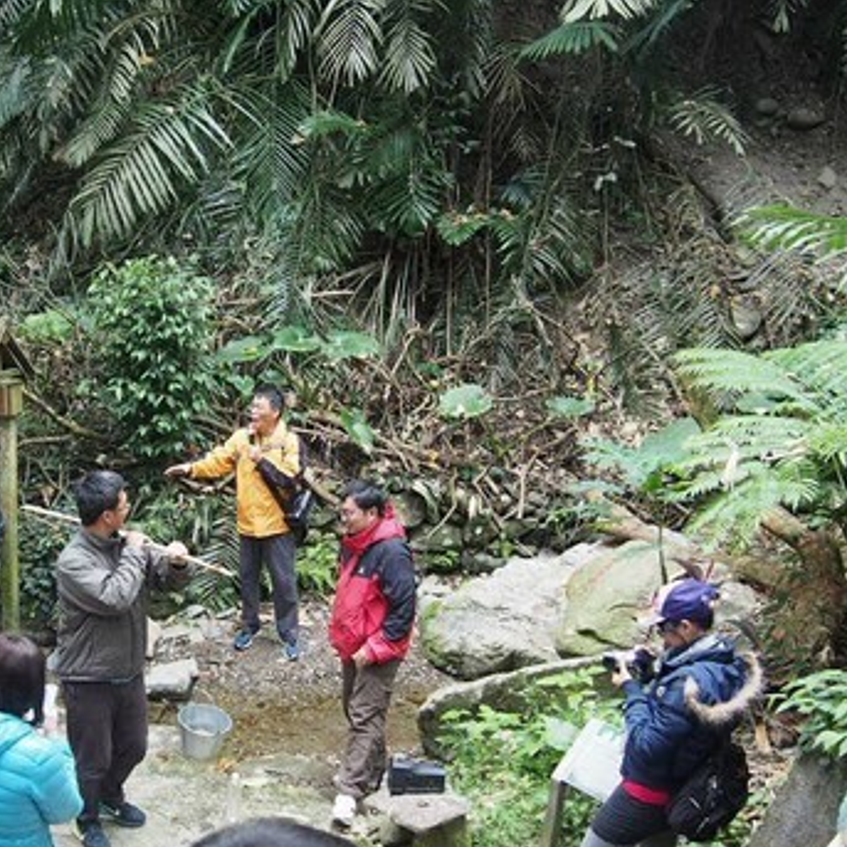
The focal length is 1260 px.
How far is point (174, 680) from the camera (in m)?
7.654
